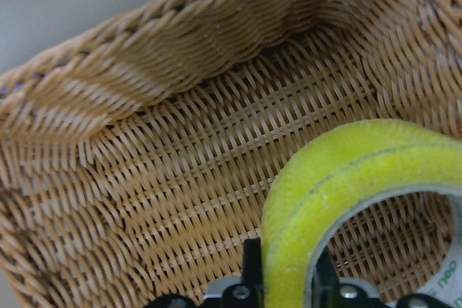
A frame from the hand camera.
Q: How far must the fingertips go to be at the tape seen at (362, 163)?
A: roughly 66 millimeters
